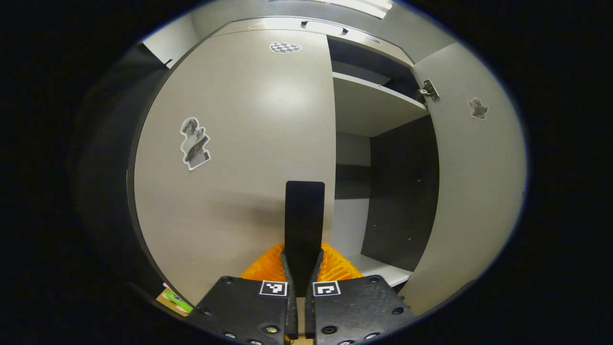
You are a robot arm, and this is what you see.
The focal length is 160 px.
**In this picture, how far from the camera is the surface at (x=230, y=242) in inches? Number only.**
4.9

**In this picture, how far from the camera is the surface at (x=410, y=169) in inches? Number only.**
11.6

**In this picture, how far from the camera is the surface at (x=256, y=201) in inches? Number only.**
5.2

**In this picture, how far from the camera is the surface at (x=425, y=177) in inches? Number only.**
9.7

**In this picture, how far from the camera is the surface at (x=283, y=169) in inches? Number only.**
5.4

